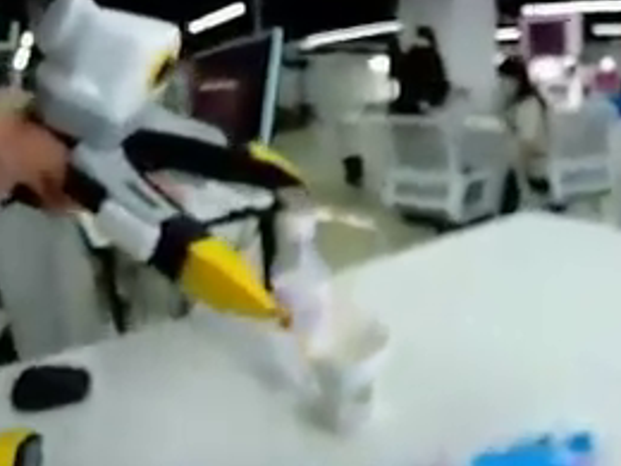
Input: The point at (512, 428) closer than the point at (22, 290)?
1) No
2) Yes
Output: 2) Yes
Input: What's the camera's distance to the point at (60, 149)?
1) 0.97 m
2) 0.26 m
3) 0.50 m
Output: 2) 0.26 m
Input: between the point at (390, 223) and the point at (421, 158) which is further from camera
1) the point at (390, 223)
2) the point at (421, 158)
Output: 1) the point at (390, 223)
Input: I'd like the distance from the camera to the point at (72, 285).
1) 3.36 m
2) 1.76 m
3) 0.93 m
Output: 2) 1.76 m
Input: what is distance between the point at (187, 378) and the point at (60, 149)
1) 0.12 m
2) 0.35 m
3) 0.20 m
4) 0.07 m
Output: 2) 0.35 m
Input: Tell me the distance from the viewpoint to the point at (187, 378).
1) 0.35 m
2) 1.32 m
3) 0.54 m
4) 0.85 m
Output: 3) 0.54 m
